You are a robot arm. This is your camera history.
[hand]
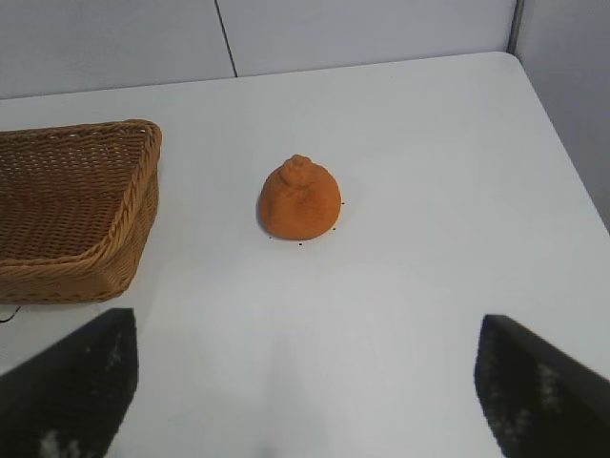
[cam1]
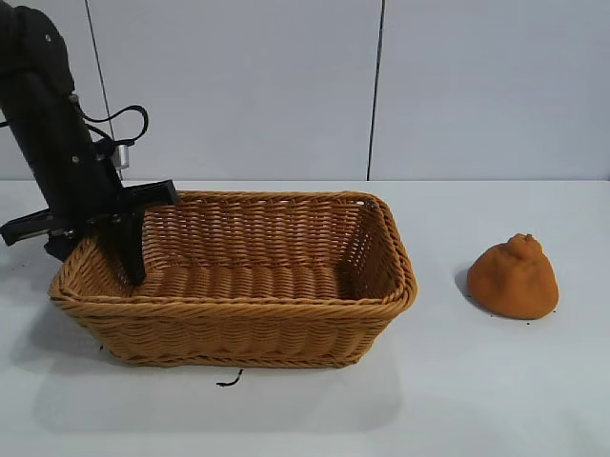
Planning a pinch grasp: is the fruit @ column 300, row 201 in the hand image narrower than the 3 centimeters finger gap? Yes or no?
No
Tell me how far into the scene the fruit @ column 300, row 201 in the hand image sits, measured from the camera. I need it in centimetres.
46.2
